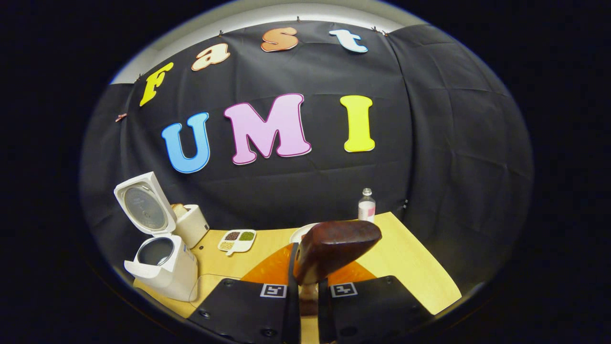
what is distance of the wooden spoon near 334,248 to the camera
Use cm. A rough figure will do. 6
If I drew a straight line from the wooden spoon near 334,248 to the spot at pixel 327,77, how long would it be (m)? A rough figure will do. 0.76
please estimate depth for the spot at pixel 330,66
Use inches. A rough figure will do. 22
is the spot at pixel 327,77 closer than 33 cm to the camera no
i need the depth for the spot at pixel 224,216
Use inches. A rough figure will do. 28
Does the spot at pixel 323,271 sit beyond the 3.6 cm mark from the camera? yes
